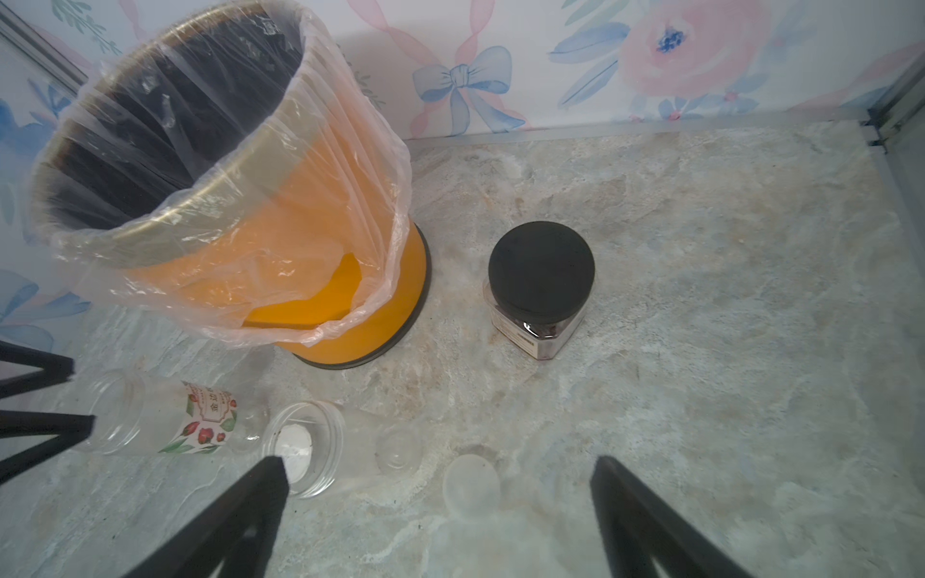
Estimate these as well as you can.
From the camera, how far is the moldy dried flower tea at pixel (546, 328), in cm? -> approx. 27.2 cm
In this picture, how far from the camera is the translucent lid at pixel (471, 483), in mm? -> approx. 332 mm
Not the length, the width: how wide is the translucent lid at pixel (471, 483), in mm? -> approx. 59 mm
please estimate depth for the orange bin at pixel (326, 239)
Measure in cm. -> approx. 24.2 cm
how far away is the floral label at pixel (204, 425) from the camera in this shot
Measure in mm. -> approx. 334 mm
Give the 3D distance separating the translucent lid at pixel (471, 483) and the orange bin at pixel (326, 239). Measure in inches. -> approx. 10.4 in
